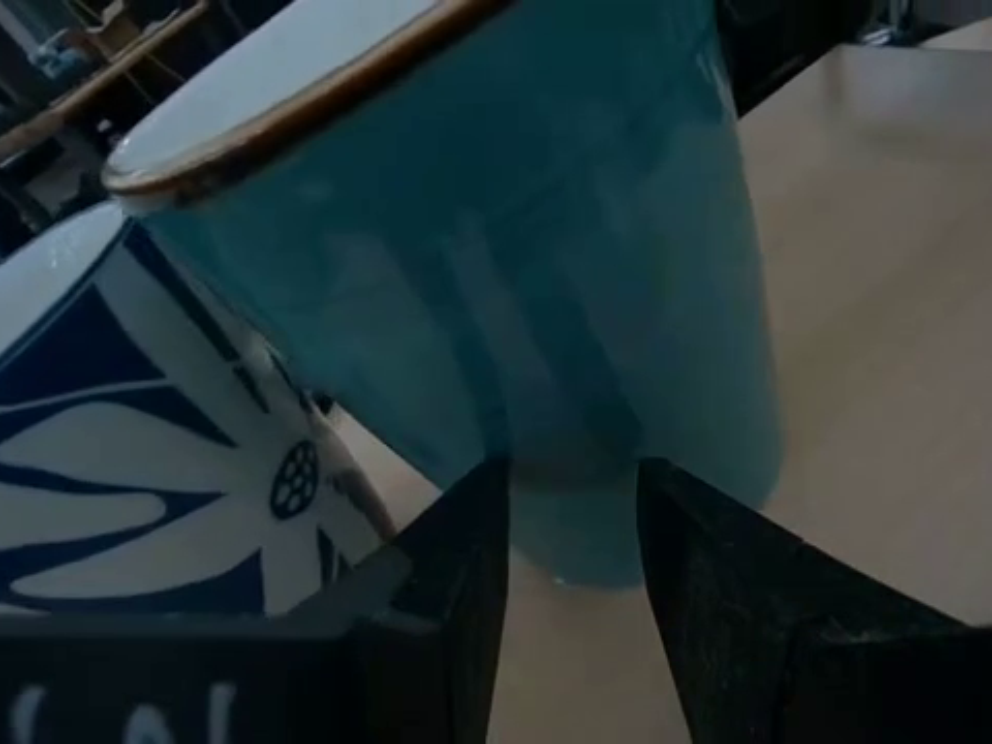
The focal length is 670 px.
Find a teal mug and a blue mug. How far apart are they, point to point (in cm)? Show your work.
Teal mug: at (439, 176), depth ≈ 7.4 cm
Blue mug: at (108, 472), depth ≈ 10.7 cm
Gap across the image ≈ 6.9 cm
Depth gap = 10.7 - 7.4 = 3.3 cm
Straight-line distance = √(gap across the image² + depth gap²) = √(6.9² + 3.3²) = 7.6 cm
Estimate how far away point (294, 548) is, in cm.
13.9
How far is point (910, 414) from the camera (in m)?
0.144
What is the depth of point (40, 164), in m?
3.025
